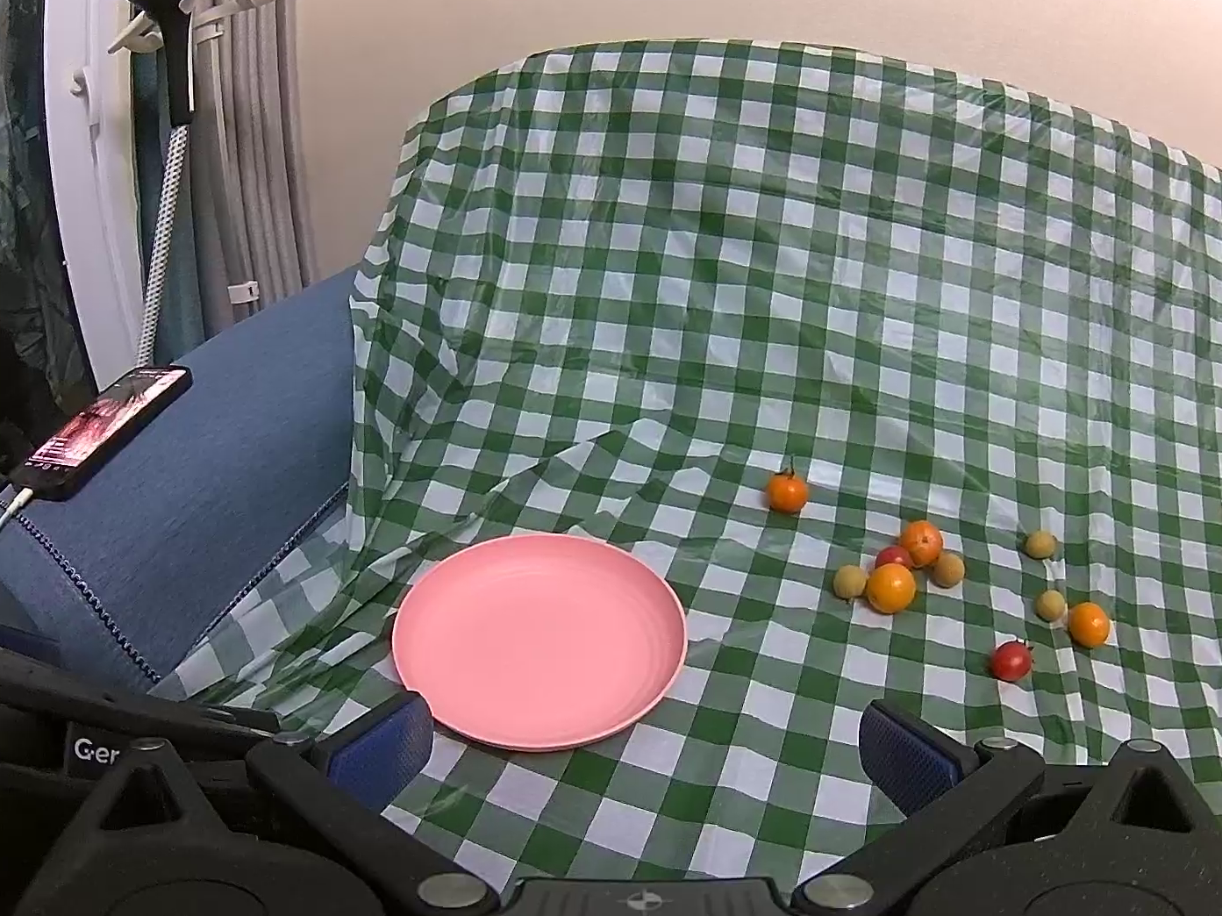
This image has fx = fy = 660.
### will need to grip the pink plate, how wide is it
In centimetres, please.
19.8 centimetres

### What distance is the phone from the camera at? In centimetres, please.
36.1 centimetres

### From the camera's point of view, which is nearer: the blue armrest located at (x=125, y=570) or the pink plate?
the blue armrest

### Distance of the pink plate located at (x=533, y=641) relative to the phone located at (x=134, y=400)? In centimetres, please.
35.2 centimetres

